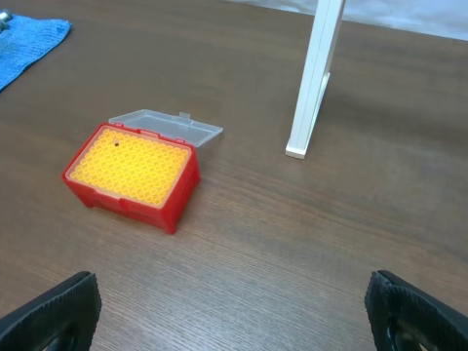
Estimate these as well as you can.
[request] How far must I push the gripper forward so the fingertips line up with the tip box near [132, 177] (centimeters)? Answer in JSON.
[reply] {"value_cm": 21.6}
[request] Say whether the arm needs to shift left or right to align with the tip box near [132, 177]. Answer in JSON.
[reply] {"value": "left"}
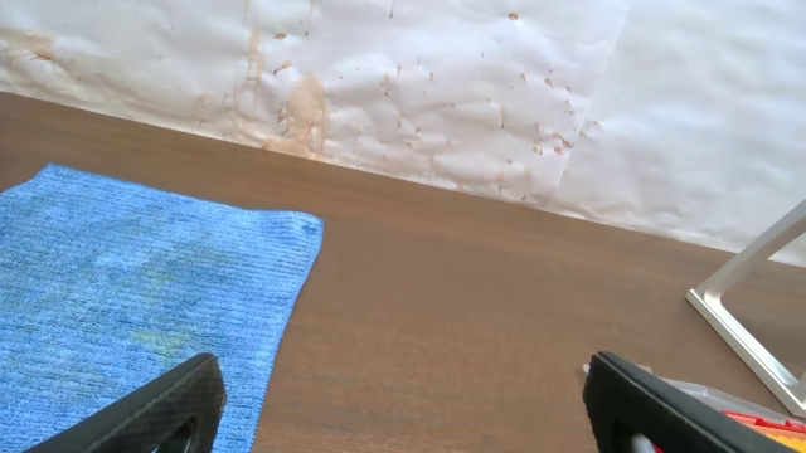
[request] How far must I push the gripper forward so the fingertips line up with the cloth near [126, 290] (centimeters)? Answer in JSON.
[reply] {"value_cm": 17.1}
[request] Say whether the arm needs to shift left or right to align with the cloth near [126, 290]. Answer in JSON.
[reply] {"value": "left"}
